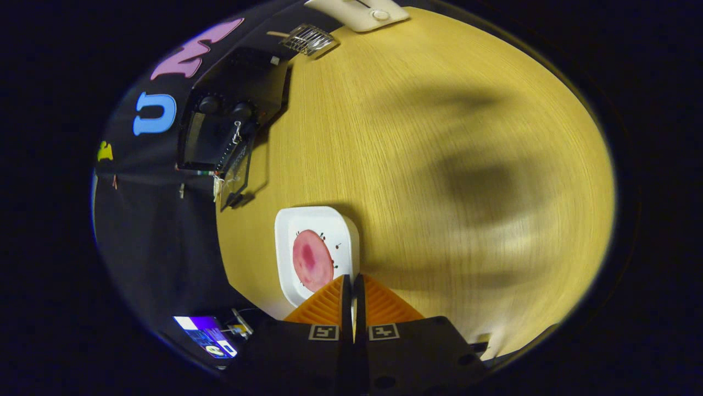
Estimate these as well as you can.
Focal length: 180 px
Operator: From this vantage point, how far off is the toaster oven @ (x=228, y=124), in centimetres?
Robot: approximately 23.6 centimetres
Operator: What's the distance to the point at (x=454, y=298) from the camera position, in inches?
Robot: approximately 5.0 inches
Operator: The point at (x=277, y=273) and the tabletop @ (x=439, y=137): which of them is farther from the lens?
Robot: the point at (x=277, y=273)
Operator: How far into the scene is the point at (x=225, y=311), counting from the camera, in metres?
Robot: approximately 0.781 metres
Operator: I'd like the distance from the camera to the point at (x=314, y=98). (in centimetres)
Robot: approximately 22.9 centimetres
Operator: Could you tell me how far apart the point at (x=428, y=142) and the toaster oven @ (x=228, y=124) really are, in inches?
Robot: approximately 13.1 inches
